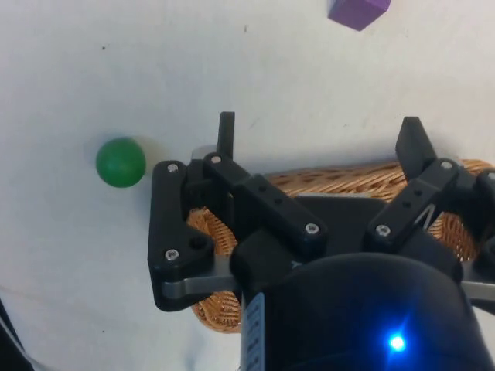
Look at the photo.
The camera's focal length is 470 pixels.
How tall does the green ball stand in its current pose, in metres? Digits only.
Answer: 0.038
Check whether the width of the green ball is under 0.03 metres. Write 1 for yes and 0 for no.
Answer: 0
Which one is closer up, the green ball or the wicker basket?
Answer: green ball
